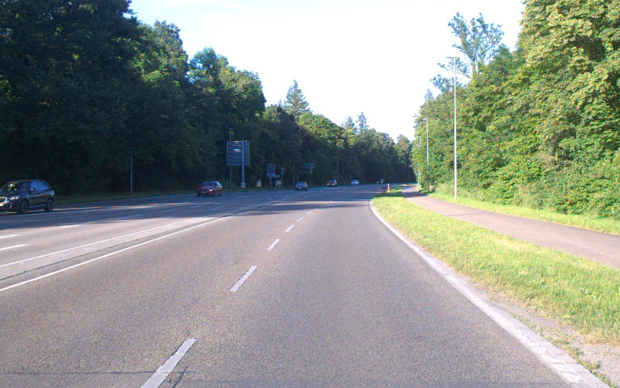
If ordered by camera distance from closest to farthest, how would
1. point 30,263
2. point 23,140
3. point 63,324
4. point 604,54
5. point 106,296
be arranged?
1. point 63,324
2. point 106,296
3. point 30,263
4. point 604,54
5. point 23,140

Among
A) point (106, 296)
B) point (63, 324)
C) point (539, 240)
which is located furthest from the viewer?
point (539, 240)

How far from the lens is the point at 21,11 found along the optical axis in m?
48.3

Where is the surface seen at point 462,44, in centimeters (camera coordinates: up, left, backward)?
(1312, -1406, -6473)

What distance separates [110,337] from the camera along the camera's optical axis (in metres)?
7.00

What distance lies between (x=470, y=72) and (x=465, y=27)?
415 cm

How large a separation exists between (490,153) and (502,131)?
1.98 metres

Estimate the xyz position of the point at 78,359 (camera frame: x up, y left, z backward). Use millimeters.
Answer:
(-1341, 1960, -6200)

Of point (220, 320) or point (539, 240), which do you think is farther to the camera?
point (539, 240)

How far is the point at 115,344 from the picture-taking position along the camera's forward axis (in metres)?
6.74

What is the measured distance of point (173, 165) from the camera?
78751 mm

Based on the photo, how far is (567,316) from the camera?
8169mm

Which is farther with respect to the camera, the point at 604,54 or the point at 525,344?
the point at 604,54

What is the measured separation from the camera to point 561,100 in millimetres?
28343

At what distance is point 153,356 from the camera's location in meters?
6.29

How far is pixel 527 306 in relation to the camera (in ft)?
29.1

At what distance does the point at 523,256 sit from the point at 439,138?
63407 millimetres

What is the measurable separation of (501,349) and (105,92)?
47.3 metres

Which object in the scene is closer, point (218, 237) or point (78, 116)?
point (218, 237)

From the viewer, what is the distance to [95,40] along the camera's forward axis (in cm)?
5011

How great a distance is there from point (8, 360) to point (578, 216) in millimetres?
21526

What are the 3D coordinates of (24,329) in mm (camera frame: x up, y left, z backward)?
(-1314, 2903, -7451)

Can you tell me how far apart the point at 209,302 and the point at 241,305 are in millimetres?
464
